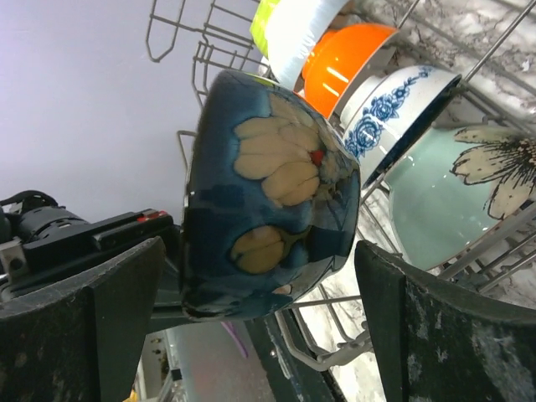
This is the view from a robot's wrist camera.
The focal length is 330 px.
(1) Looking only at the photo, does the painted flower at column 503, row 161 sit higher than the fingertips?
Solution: yes
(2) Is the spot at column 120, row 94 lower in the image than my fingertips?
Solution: no
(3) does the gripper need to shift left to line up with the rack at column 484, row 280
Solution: no
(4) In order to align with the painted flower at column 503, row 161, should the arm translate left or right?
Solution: right
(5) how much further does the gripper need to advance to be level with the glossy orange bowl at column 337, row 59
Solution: around 20.8 cm
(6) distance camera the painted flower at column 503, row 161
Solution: around 18.0 cm
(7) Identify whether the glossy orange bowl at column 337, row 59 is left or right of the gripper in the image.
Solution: right
